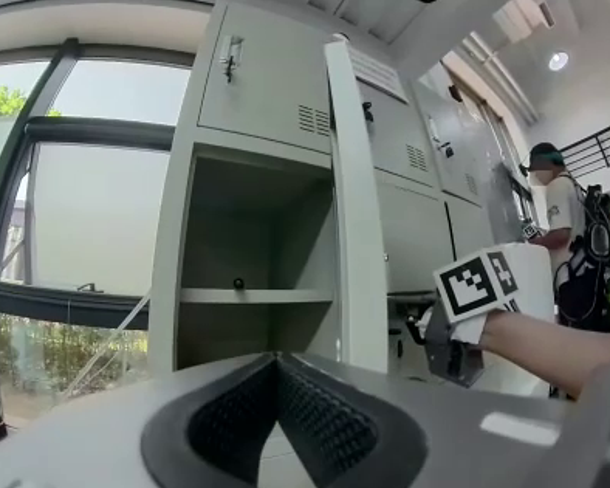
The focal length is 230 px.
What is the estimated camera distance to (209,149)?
32.2 cm

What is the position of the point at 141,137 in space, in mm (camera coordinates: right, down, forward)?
(-798, -535, 934)

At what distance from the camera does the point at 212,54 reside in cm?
35.0

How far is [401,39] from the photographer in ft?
4.541

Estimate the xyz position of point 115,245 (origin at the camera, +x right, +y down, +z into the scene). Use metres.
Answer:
(-0.862, 0.008, 0.871)

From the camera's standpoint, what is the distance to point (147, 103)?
1021 millimetres

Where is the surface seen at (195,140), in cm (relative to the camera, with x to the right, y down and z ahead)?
(-15.8, -15.4, 30.4)

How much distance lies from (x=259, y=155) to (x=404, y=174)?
33.3 cm

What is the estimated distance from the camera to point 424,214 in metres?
0.500

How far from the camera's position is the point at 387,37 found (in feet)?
4.651

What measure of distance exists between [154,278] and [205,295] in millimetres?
66

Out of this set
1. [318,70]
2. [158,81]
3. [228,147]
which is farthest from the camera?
[158,81]

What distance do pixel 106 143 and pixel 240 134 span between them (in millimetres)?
1093

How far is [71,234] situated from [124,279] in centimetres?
34.4

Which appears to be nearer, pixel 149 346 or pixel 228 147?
pixel 149 346

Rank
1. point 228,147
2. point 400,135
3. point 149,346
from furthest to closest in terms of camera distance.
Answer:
point 400,135 → point 228,147 → point 149,346

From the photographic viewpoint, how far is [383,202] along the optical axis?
44.4 cm

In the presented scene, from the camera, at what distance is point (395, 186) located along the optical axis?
475 mm

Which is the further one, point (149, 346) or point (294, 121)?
point (294, 121)

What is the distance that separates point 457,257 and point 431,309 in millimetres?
312

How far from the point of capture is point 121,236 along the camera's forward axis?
0.889m

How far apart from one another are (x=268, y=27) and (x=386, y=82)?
349mm

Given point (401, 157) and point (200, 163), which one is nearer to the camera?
point (200, 163)
